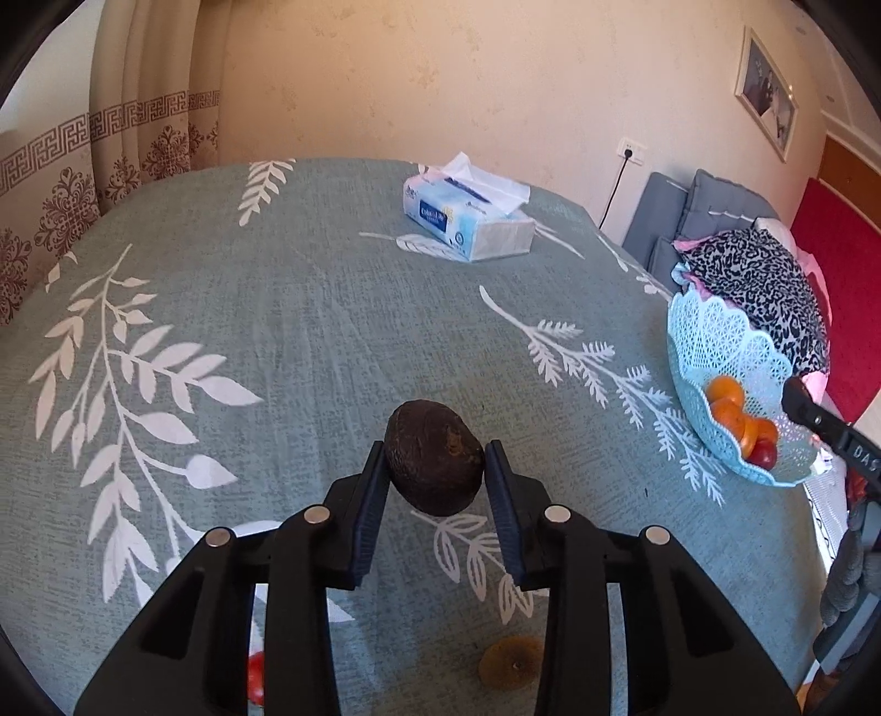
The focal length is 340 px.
If you set the dark brown fruit at 433,453 next to the tissue box at 441,205 on a table, which would be smaller? Return JSON. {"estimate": "dark brown fruit"}
Seen from the wrist camera, is moving the dark brown fruit at 433,453 toward the light blue basket at 711,339 a move to the right or to the left? Return JSON. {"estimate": "right"}
Toward which side of the frame must the tissue box at 441,205 be moved to get to the light blue basket at 711,339? Say left or right. Return JSON. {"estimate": "right"}
Depth relative to the camera, the light blue basket at 711,339 vs the dark brown fruit at 433,453: closer or farther? Return JSON. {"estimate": "farther"}
